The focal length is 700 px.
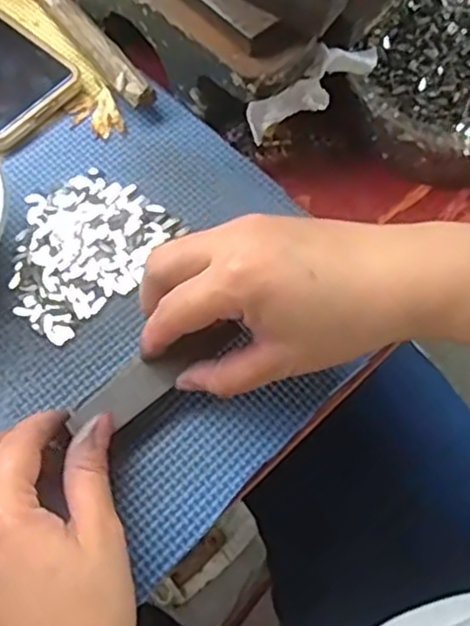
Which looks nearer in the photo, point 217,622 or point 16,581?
point 16,581

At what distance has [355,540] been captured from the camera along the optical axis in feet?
1.587

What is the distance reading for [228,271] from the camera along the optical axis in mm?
289

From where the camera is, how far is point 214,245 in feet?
0.998

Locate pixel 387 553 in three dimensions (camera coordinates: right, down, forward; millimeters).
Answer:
(97, 153, 468)

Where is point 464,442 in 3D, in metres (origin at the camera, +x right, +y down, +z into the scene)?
(0.151, 0.085, 0.483)

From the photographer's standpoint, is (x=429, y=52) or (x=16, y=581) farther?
(x=429, y=52)

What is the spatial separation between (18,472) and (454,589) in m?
0.282

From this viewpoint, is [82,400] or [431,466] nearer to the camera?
[82,400]

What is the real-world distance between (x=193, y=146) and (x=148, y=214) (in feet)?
0.191

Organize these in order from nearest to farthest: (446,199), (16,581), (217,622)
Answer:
(16,581) < (446,199) < (217,622)

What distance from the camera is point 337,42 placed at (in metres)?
0.387

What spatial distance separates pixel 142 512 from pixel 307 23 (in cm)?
25.8

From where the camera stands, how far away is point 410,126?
15.90 inches

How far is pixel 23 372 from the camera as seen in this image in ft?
1.162

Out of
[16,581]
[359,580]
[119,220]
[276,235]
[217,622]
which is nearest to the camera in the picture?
[16,581]

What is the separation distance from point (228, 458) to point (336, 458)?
0.155m

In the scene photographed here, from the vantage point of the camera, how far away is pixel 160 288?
0.318 metres

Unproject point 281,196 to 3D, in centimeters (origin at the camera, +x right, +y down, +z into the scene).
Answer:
(2.7, -6.9, 40.8)

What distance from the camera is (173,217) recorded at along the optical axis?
396mm

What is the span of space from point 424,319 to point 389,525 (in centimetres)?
21.4

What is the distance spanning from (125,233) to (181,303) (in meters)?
0.100

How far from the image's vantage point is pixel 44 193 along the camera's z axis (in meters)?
0.395
